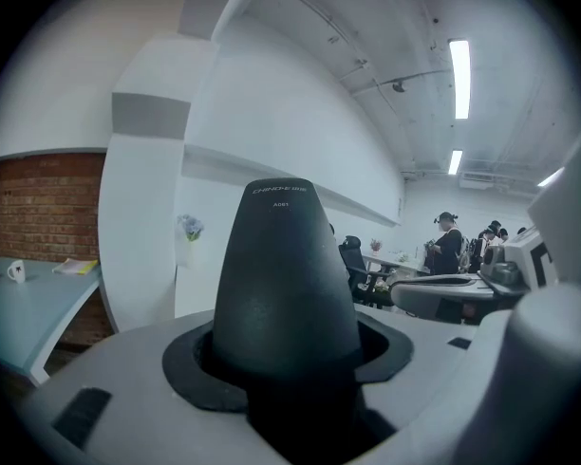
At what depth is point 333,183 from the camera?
129.3 centimetres

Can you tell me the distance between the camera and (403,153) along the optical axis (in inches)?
94.36

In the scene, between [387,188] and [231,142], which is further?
[387,188]

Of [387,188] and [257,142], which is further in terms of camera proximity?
[387,188]

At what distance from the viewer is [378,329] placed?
60 mm

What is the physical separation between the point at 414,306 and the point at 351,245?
1584mm

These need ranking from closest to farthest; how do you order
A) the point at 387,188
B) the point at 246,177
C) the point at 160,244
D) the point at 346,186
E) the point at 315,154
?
the point at 160,244
the point at 246,177
the point at 315,154
the point at 346,186
the point at 387,188

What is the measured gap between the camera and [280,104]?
0.83 metres

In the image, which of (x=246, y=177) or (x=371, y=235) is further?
(x=371, y=235)

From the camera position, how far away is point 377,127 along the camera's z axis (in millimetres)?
1912

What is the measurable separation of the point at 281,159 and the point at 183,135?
59.8 centimetres

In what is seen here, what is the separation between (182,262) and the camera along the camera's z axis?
683mm

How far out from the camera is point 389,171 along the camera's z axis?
2444 millimetres

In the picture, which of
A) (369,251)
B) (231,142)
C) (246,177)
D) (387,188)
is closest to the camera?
(231,142)

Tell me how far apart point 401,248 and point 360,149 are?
11.698 ft

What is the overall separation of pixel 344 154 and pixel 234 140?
114.6 cm

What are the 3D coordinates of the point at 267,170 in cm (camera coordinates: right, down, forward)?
(-16.3, -44.0, 95.6)

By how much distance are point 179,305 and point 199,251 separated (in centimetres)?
45.7

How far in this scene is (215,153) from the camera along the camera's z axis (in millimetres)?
685

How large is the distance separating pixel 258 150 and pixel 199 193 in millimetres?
441

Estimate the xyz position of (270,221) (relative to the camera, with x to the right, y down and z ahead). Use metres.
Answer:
(-0.013, -0.007, 0.088)

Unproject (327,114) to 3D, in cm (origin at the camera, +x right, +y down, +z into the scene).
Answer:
(36.6, -115.7, 114.4)

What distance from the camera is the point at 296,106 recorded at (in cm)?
91.2
